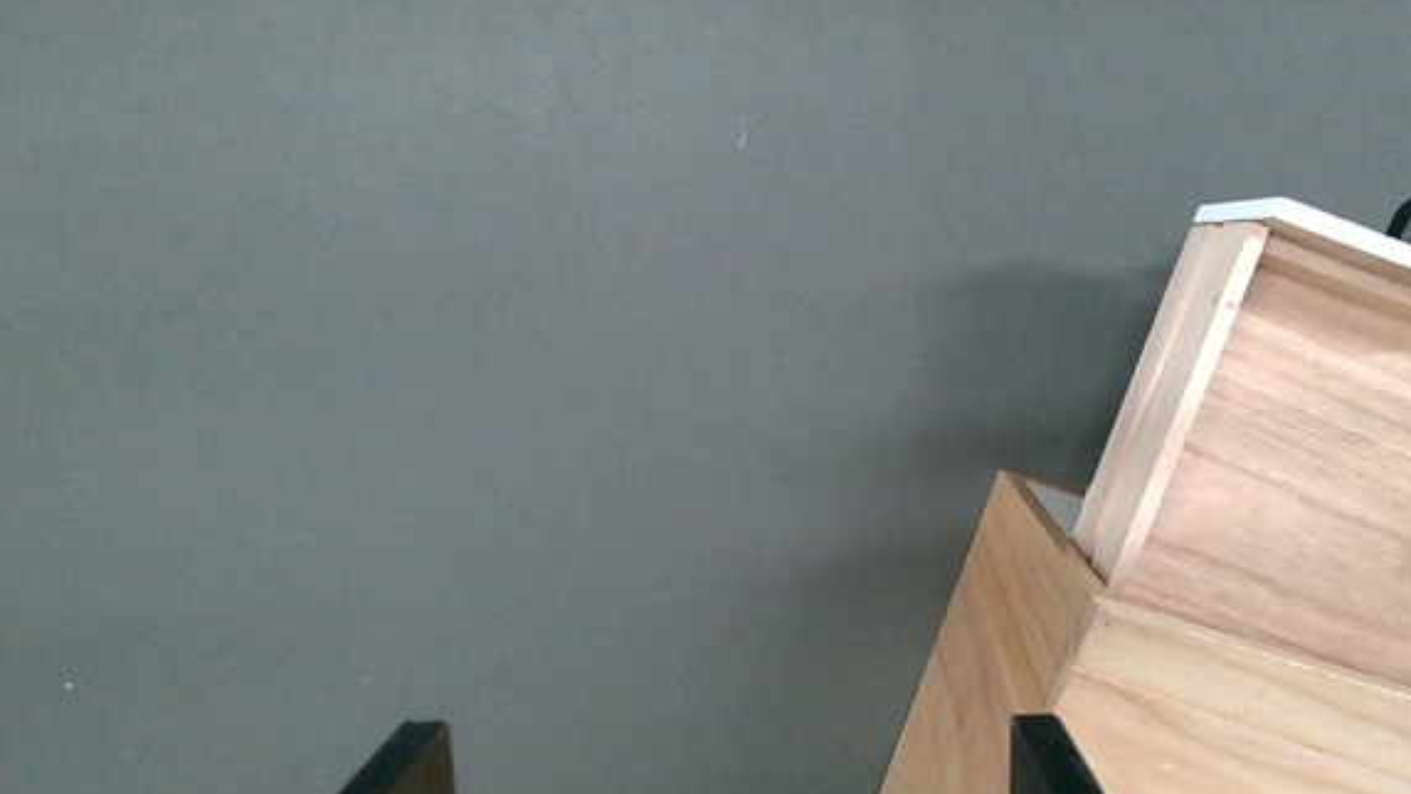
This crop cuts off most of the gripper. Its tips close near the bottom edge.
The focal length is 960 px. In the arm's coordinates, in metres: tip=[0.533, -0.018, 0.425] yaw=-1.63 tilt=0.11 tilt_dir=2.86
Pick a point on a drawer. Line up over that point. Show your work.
Drawer: pixel (1345, 496)
Spot straight below the gripper: (797, 381)
Offset right in the picture ≈ 0.273 m
Offset up in the picture ≈ -0.041 m
Picture right, in the arm's axes = (cos(yaw), sin(yaw)) = (cos(-1.63), sin(-1.63)) = (-0.059, -0.998)
Picture up, in the arm's axes = (-sin(yaw), cos(yaw)) = (0.998, -0.059)
Move = offset right × picture right + offset up × picture up = 0.273 × (-0.059, -0.998) + (-0.041) × (0.998, -0.059) = (-0.057, -0.270) m
Goal = tip + move = (0.533, -0.018) + (-0.057, -0.270) = (0.476, -0.288) m
Distance to move = √((-0.057)² + (-0.270)²) = 0.276 m
Lined up already (within 0.02 m)? 0.276 ≥ 0.02, so no
